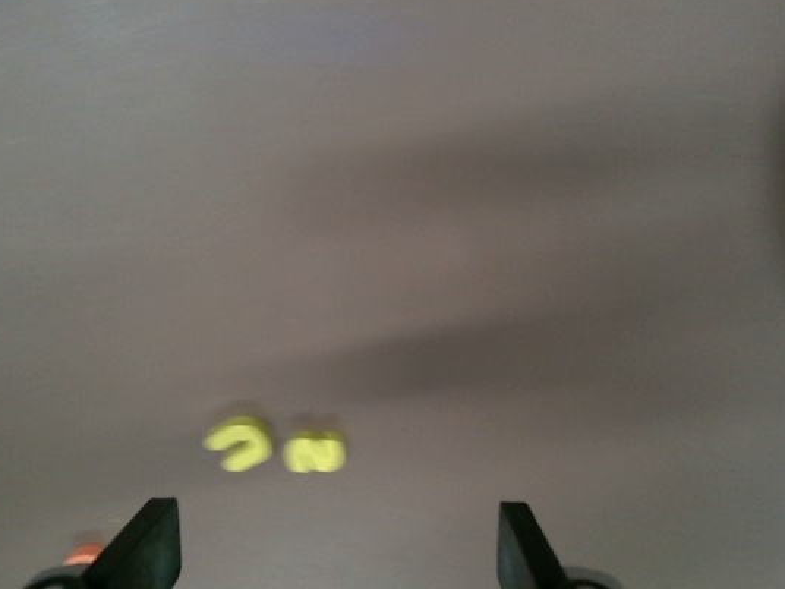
Looking at the image, does the yellow letter located at (242,432) sit to the right of the end effector? no
What's the approach-axis offset to the yellow letter located at (242,432) from the fingertips? Reply in plain English. 3.9 inches from the fingertips.
